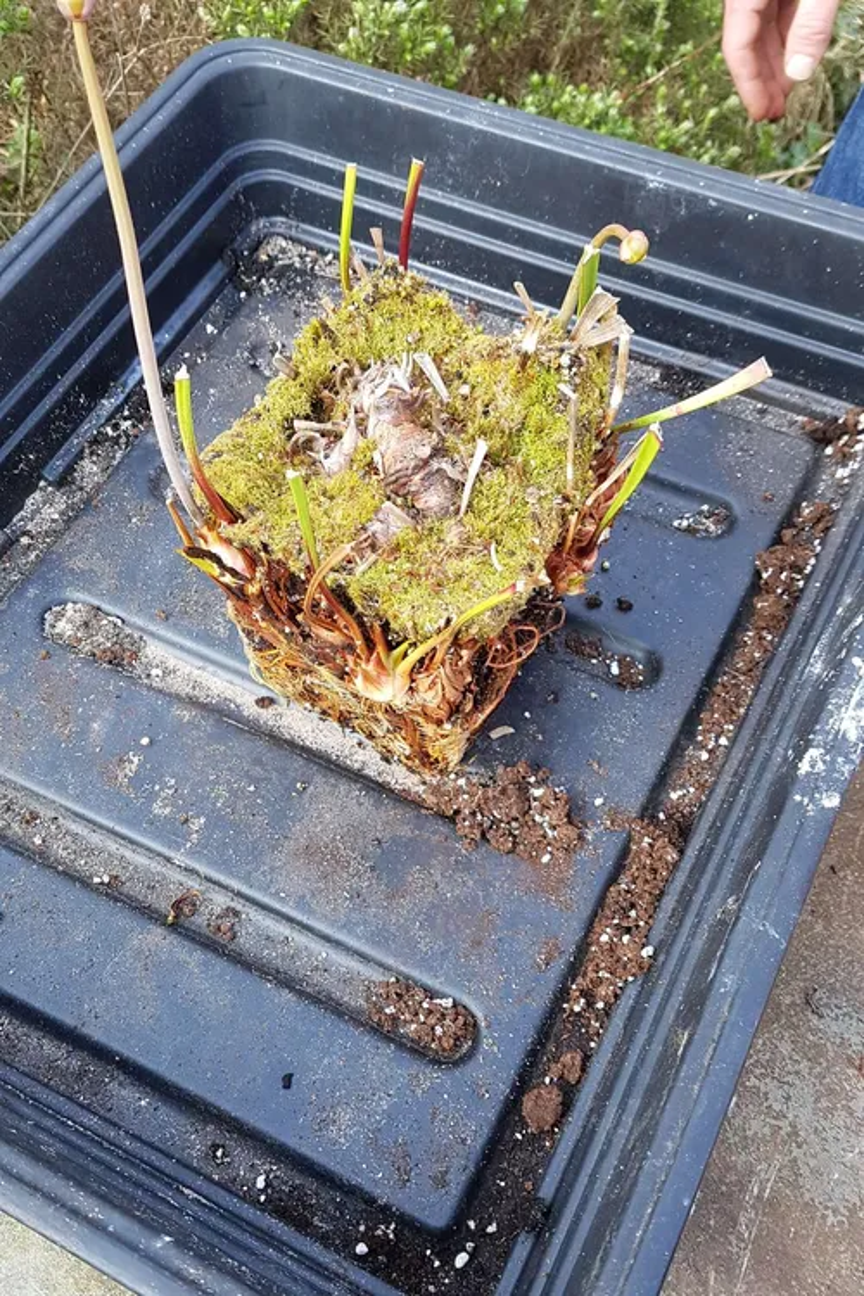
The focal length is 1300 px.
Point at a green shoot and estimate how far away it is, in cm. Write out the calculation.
Position in the image: (704, 396)
Opposite edges: (614, 431), (769, 368)
Size in pixels = sqrt((769 - 614)^2 + (431 - 368)^2) = 167 px
Physical size: about 6.8 cm
Depth = focal length * physical size / size in pixels = 1300 * 6.8 / 167 = 52.9 cm
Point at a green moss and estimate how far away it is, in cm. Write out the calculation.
Position in the image: (358, 489)
Opposite edges: (209, 451), (590, 462)
Size in pixels = sqrt((590 - 209)^2 + (462 - 451)^2) = 381 px
Physical size: about 17.2 cm
Depth = focal length * physical size / size in pixels = 1300 * 17.2 / 381 = 58.7 cm
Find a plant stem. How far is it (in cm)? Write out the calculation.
Position in the image: (132, 268)
Opposite edges: (76, 19), (194, 520)
Size in pixels = sqrt((194 - 76)^2 + (520 - 19)^2) = 515 px
Physical size: about 18.5 cm
Depth = focal length * physical size / size in pixels = 1300 * 18.5 / 515 = 46.7 cm
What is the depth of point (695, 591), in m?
0.77
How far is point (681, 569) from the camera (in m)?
0.78
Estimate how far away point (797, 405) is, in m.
0.83
